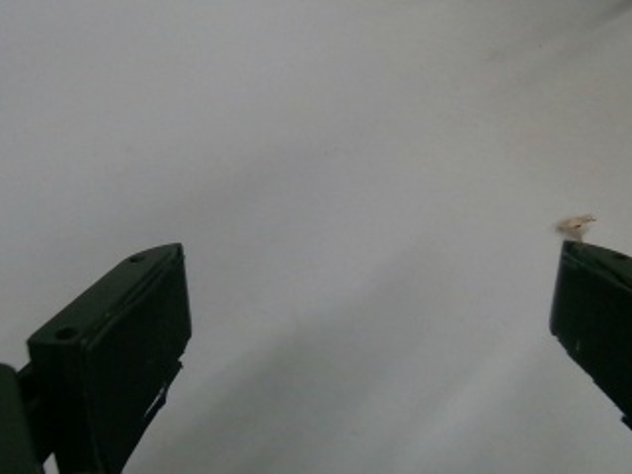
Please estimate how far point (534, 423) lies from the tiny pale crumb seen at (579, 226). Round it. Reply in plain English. Estimated: 3 in.
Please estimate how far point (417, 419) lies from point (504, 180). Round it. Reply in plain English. Estimated: 4 in.
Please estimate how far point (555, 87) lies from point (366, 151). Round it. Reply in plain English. Estimated: 5 in.
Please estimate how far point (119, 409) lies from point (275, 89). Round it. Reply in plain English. Estimated: 7 in.
